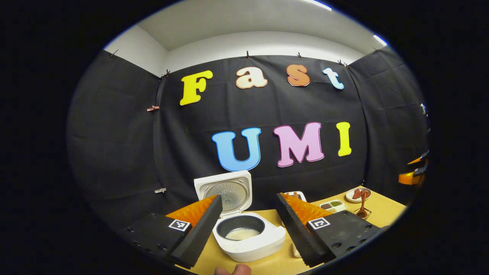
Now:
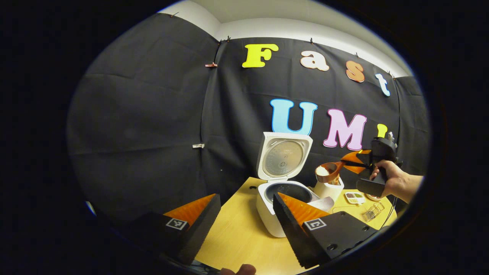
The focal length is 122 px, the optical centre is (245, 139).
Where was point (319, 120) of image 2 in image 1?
[267, 143]
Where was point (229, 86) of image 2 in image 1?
[172, 128]
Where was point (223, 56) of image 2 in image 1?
[163, 95]
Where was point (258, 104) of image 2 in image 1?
[202, 143]
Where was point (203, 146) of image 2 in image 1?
[164, 190]
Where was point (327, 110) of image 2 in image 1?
[273, 129]
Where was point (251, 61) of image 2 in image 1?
[188, 97]
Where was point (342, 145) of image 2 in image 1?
[300, 160]
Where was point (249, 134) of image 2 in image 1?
[201, 173]
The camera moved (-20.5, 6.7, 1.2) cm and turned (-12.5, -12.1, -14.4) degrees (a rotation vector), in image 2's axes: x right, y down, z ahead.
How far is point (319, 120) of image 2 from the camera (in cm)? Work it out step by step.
Same point in image 1: (267, 143)
Lens distortion: too large to triangulate
Estimated depth ≈ 73.5 cm
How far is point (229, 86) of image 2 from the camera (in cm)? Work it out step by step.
Same point in image 1: (172, 128)
Lens distortion: too large to triangulate
Estimated depth ≈ 87.9 cm
